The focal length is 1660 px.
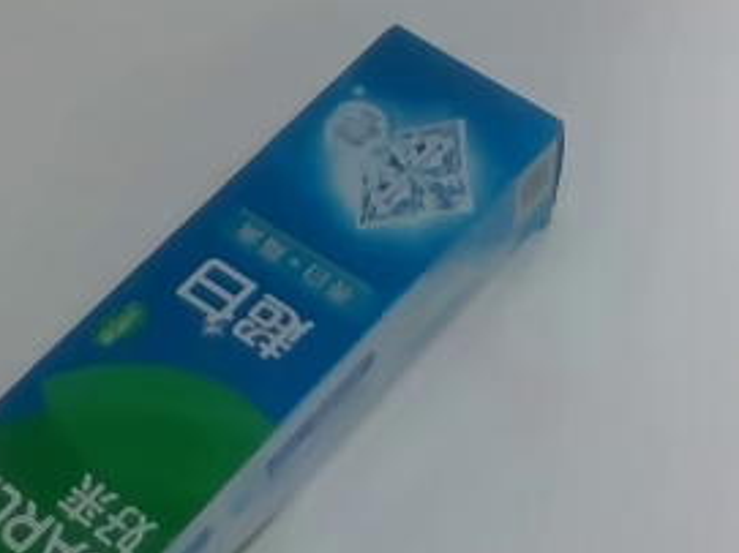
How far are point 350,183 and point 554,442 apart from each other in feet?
0.281

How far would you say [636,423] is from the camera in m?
0.435

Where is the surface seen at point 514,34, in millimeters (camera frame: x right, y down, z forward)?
(45, -75, 515)

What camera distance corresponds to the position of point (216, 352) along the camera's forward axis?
1.263 feet

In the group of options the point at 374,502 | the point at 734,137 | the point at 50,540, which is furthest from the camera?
the point at 734,137

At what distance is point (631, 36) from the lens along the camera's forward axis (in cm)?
51.7

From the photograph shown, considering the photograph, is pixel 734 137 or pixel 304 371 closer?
pixel 304 371

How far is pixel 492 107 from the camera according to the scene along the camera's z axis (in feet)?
1.428

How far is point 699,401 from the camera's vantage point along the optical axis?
0.440 metres

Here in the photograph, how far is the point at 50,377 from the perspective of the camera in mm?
379

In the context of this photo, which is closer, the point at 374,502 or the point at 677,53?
the point at 374,502

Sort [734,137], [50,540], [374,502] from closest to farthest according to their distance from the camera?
[50,540] → [374,502] → [734,137]

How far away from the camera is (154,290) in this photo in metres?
0.395

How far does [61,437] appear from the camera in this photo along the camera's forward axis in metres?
0.371

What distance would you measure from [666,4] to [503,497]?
0.188m

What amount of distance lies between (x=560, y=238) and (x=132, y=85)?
0.135m

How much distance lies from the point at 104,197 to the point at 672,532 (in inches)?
7.11

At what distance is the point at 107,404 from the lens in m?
0.376

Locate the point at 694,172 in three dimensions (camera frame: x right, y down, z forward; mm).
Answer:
(95, -30, 487)

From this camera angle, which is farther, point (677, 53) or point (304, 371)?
point (677, 53)

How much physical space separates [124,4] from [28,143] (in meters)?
0.062

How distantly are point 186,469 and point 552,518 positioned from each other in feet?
0.333

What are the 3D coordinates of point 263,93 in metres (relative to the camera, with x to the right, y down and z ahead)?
(-0.032, -0.054, 0.494)
